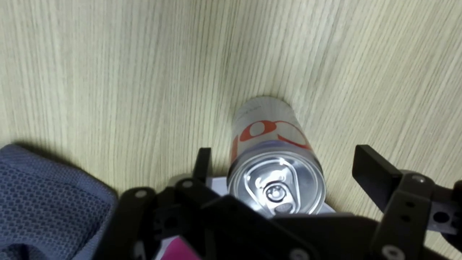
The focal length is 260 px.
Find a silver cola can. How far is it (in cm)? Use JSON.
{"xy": [275, 181], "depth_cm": 14.6}
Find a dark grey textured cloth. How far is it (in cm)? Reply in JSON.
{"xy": [58, 203], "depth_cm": 26.9}
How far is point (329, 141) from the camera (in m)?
0.254
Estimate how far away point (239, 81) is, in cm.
23.6
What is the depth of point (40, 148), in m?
0.269
